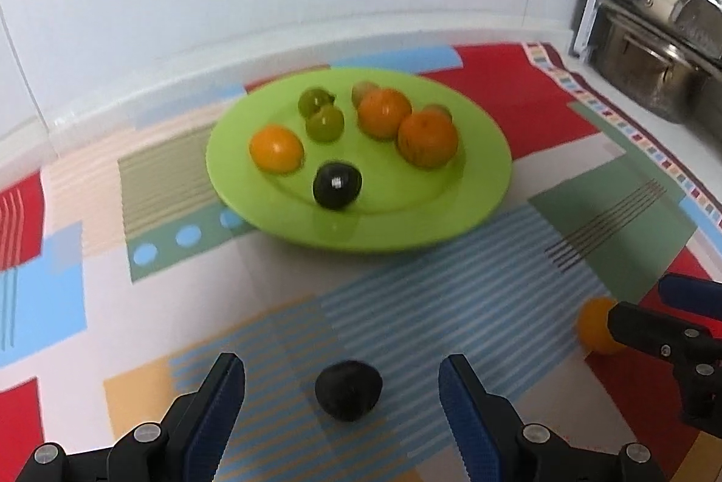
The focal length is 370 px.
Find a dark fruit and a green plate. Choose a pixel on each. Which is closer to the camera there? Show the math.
Dark fruit: at (347, 390), depth ≈ 14.5 cm
Green plate: at (474, 210), depth ≈ 21.3 cm
Compare the depths: 14.5 < 21.3
Closer: dark fruit
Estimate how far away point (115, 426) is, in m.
0.150
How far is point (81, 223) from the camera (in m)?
0.230
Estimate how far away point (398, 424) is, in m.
0.157
